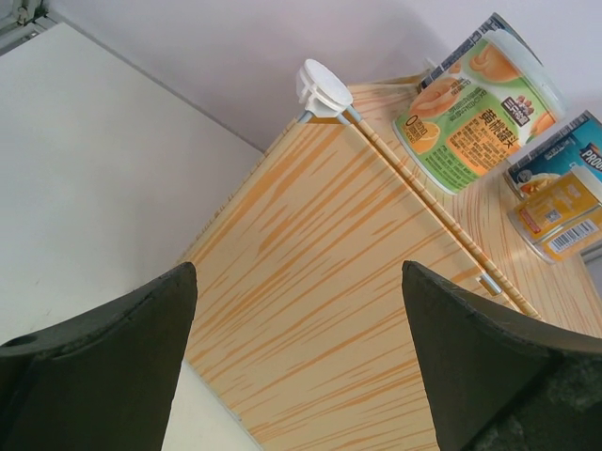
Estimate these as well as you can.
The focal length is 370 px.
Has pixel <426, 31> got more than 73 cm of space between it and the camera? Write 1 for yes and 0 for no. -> 0
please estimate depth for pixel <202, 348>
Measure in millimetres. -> 364 mm
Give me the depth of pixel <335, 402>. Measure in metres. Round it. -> 0.31 m
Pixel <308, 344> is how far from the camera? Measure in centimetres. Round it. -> 30 cm
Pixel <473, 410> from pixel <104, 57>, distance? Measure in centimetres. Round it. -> 69 cm
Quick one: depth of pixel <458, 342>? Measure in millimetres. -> 95 mm
